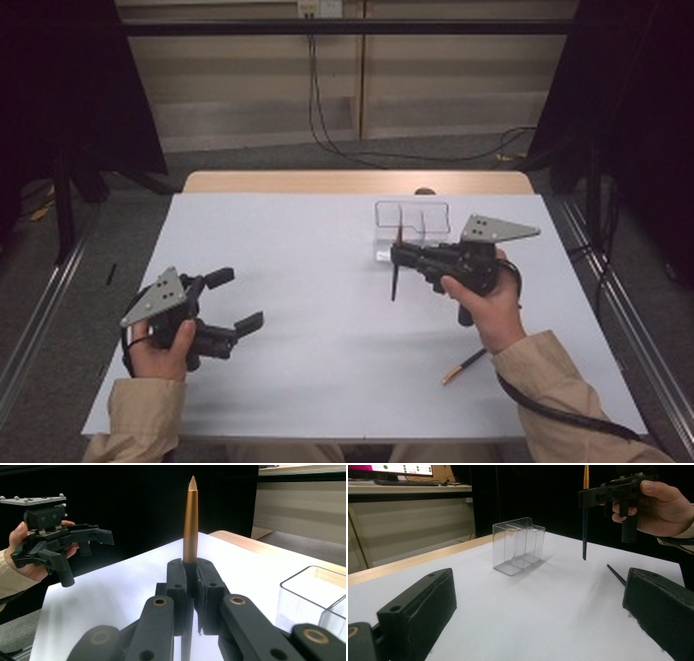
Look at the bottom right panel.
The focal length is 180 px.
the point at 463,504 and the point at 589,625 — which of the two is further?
the point at 463,504

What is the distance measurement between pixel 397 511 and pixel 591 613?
1502 millimetres

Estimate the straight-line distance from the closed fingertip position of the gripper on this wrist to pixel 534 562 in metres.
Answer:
0.320

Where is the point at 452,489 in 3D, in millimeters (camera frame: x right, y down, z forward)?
(-534, -574, 1385)

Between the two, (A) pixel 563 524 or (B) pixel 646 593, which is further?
(A) pixel 563 524

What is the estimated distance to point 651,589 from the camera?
0.073m

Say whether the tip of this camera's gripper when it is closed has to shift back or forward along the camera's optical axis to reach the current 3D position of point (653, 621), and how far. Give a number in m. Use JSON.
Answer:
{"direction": "back", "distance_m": 0.040}

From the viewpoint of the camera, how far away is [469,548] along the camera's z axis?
1.798 ft

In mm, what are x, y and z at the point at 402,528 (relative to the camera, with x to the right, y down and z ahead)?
(-910, -258, 1348)

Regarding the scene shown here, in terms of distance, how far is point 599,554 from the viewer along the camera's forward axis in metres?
0.520

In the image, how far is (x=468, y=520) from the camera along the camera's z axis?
73.60 inches

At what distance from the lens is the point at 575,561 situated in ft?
1.510

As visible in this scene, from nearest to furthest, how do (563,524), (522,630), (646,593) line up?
(646,593), (522,630), (563,524)

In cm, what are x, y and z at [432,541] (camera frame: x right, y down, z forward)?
(-79.5, -19.2, 158.7)

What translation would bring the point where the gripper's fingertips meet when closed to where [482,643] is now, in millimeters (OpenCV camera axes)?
(-58, 92, 102)

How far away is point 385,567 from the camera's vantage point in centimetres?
41.1

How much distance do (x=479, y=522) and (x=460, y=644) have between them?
1.365 metres

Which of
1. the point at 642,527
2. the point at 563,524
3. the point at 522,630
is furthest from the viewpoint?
the point at 563,524

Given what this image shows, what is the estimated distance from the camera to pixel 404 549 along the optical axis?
1408 millimetres

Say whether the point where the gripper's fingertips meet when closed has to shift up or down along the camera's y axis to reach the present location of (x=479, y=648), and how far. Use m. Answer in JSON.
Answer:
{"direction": "down", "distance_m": 0.095}

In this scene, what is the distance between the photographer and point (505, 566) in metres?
0.371

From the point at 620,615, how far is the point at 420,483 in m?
1.745

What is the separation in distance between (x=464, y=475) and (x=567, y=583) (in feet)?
6.540

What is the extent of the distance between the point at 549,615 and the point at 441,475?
2138 millimetres

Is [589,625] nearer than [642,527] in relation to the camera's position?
Yes

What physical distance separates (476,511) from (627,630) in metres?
1.371

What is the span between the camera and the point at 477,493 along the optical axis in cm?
136.4
